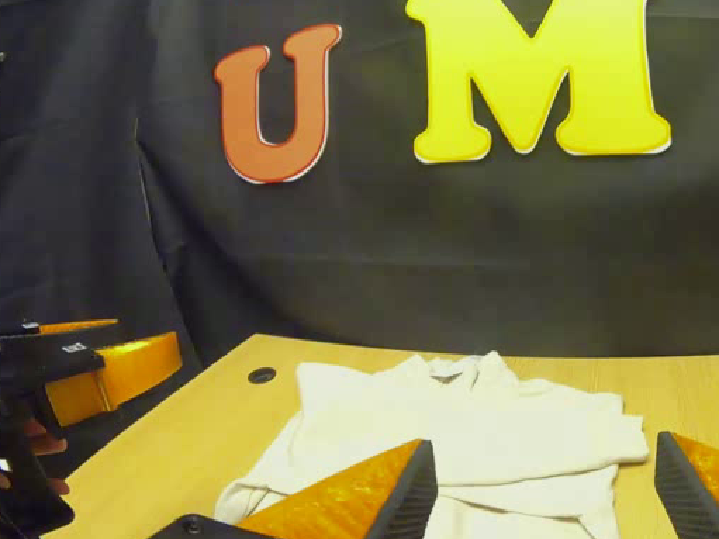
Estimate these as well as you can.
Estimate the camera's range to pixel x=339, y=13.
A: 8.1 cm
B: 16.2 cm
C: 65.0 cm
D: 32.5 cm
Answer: C
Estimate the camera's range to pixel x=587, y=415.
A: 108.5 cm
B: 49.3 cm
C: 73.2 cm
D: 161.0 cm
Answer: B
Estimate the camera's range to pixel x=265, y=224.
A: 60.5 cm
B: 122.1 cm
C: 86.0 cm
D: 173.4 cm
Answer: C
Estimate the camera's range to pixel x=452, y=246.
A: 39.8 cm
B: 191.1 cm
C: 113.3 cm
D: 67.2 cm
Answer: D
